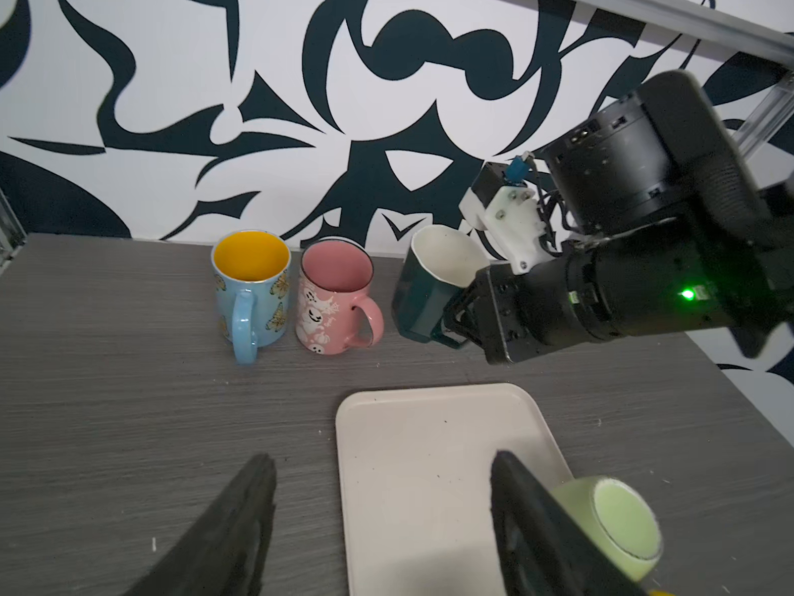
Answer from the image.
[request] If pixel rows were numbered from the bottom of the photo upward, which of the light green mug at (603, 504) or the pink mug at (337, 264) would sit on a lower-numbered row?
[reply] the light green mug
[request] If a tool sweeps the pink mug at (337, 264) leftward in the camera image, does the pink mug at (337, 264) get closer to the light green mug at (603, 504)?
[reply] no
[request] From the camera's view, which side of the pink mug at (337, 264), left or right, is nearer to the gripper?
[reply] right
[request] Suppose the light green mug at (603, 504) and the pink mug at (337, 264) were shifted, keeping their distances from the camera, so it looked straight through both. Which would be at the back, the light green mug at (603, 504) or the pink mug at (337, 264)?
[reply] the pink mug
